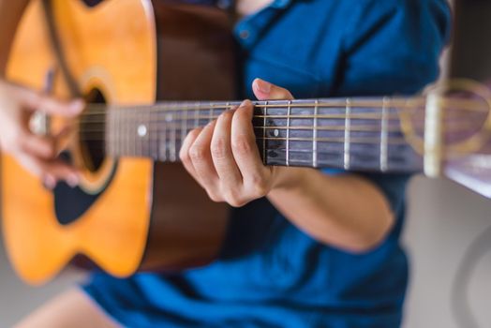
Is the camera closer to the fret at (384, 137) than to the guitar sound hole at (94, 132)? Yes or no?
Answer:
Yes.
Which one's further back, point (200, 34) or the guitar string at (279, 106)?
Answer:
The farther one is point (200, 34).
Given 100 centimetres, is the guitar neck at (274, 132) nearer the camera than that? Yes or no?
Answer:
Yes.
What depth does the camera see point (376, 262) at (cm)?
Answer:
It's roughly 91.3 centimetres from the lens.
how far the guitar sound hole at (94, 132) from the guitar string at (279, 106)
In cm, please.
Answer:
My estimate is 38.2 centimetres.
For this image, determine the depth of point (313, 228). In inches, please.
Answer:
It's 33.5 inches away.
